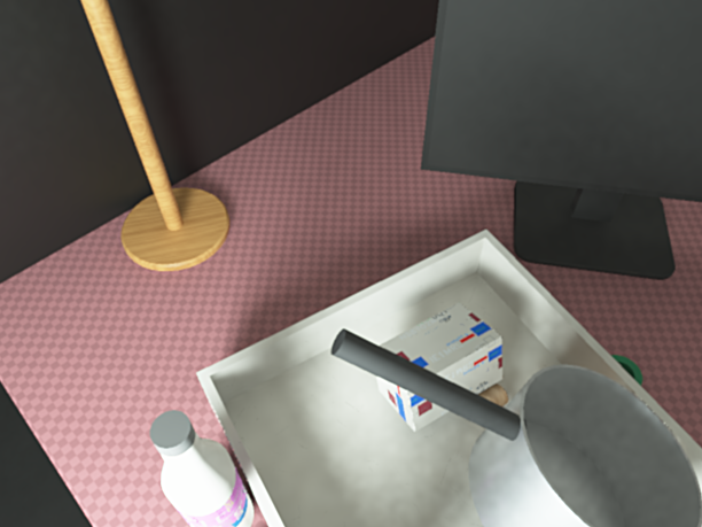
Between the pot at (580, 459) and the bottle at (202, 481), the one lying at greater depth is the pot.
From the lens, the box at (446, 355) is about 64.1 cm away.
Relative to the camera, the spot at (235, 504) sits at a depth of 54.8 cm.
Measured from the camera, the spot at (656, 385) is 71.2 cm away.
In this image, the depth of the spot at (532, 412) is roughly 59.6 cm.
